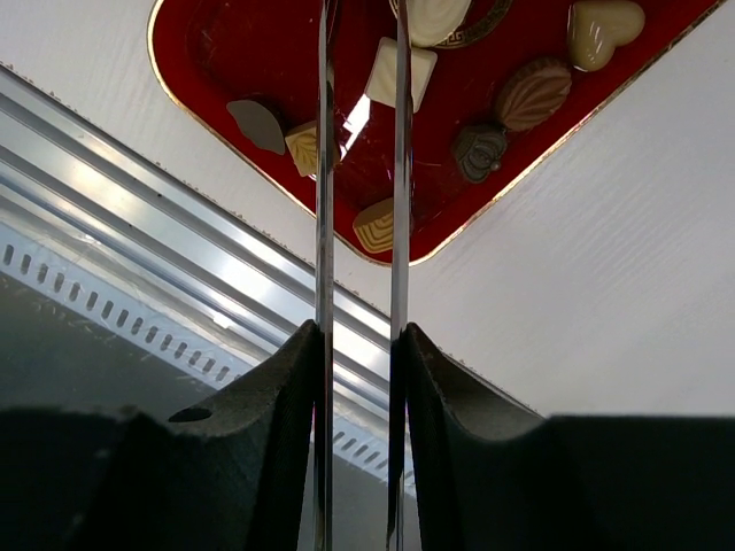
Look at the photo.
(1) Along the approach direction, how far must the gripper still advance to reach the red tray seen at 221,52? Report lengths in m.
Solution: 0.132 metres.
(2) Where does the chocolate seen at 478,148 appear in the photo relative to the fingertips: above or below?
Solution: In the photo, the chocolate seen at 478,148 is above the fingertips.
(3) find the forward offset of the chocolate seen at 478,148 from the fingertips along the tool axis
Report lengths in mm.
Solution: It's 95 millimetres.
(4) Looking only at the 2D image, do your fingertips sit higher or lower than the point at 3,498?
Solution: In the 2D image, the fingertips appear higher than the point at 3,498.
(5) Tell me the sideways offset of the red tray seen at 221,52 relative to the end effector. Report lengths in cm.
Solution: Just about 6.7 centimetres left.
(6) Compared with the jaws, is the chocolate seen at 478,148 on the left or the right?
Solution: Right, that's it.
